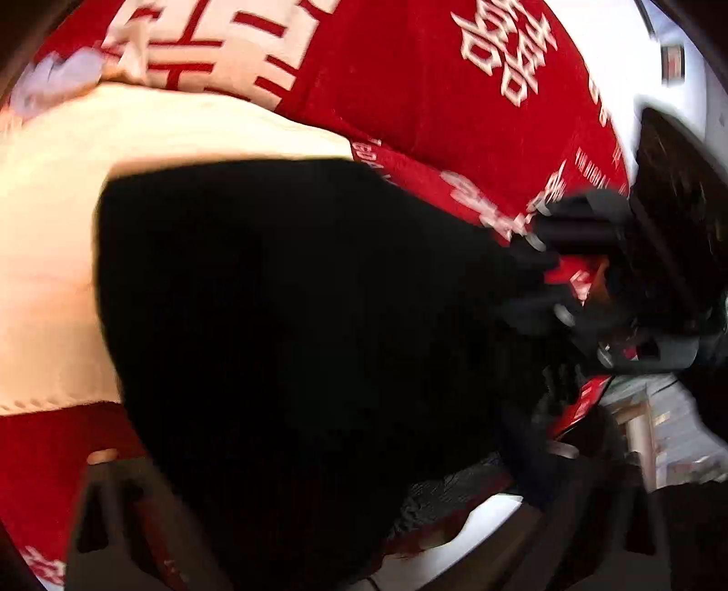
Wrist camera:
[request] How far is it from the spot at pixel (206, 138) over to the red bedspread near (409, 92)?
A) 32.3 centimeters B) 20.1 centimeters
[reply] A)
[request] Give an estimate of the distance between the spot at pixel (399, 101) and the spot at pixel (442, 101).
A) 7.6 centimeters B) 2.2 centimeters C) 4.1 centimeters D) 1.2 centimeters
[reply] A)
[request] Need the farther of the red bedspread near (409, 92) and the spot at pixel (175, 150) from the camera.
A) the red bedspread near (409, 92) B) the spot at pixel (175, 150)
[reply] A)
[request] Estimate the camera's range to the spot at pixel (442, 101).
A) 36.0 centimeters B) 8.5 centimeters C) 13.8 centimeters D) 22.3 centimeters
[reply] A)
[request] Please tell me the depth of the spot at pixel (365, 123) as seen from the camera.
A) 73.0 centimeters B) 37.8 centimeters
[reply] B)
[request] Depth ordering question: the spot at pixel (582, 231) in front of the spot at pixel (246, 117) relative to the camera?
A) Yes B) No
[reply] A)
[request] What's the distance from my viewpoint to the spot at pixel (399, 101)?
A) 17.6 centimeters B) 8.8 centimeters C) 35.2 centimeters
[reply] C)
